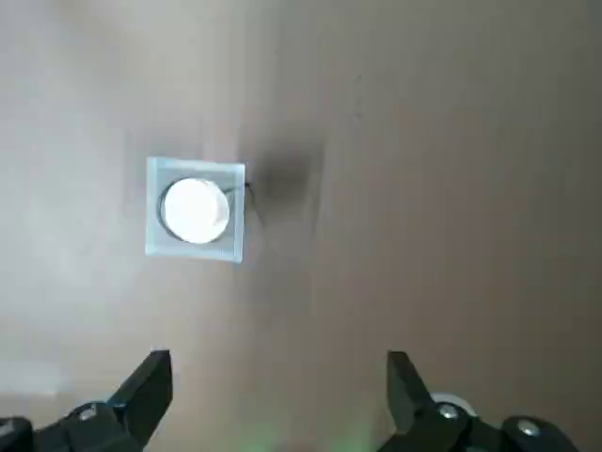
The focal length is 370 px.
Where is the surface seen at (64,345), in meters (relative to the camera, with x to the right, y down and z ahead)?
(-0.422, 0.208, 0.641)

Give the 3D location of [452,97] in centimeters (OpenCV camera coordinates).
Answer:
(23.3, -20.2, 56.1)

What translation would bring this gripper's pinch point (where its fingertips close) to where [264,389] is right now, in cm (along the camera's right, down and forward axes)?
(-5.8, 23.5, 49.3)

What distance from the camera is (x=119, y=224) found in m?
0.603

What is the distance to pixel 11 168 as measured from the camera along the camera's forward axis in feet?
1.939

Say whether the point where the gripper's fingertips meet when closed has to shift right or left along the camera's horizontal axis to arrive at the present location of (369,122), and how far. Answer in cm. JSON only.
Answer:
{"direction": "right", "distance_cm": 11.3}

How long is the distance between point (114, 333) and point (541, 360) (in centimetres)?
74.9

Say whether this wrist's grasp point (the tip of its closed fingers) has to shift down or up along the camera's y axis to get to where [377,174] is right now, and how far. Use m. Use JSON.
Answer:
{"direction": "up", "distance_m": 0.139}

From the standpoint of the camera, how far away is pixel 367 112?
1.858 feet

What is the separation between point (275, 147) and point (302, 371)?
0.389m

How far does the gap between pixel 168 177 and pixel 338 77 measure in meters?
0.296

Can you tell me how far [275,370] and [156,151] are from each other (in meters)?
0.423

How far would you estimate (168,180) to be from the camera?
46.2 cm

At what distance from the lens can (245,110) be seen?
22.39 inches

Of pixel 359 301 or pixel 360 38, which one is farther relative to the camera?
pixel 359 301

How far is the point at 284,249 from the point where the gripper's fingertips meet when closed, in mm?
449

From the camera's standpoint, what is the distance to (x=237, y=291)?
2.028ft

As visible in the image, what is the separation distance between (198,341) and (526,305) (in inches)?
22.35

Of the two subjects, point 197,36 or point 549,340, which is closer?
point 197,36

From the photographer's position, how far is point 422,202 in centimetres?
58.9

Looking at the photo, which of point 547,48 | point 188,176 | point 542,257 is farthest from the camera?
point 542,257

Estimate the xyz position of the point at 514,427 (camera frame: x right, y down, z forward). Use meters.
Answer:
(0.052, 0.049, 0.088)

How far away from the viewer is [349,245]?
0.602 metres

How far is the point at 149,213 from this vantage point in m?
0.470

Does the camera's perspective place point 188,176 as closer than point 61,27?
Yes

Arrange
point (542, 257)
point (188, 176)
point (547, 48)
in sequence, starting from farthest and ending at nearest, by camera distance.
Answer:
point (542, 257) > point (547, 48) > point (188, 176)

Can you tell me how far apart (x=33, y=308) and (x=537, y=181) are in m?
0.874
